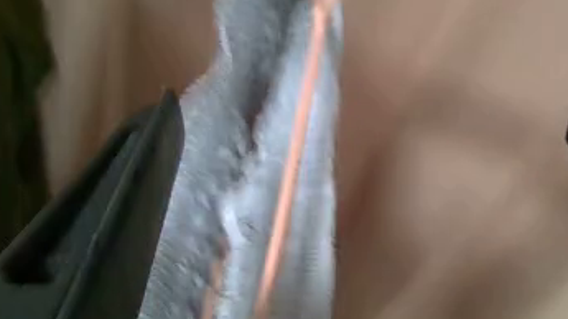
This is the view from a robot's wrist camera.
For the surface at x=354, y=283 and the surface at x=351, y=4, which is farther from the camera?
A) the surface at x=351, y=4
B) the surface at x=354, y=283
B

The surface at x=356, y=252 is how far from the surface at x=351, y=4?
A) 0.604 meters
B) 0.197 meters
C) 0.345 meters
D) 1.058 meters
C

camera to the surface at x=353, y=247 distance pls
A) 0.434 meters
B) 0.275 meters
C) 0.174 meters
D) 0.686 meters
D

From the camera, how far is the surface at x=356, y=252?
A) 2.930 meters
B) 6.041 meters
C) 1.421 meters
D) 0.689 meters
D

What distance separates the surface at x=353, y=247 from the surface at x=354, y=283?
A) 0.078 meters
B) 0.046 meters
A

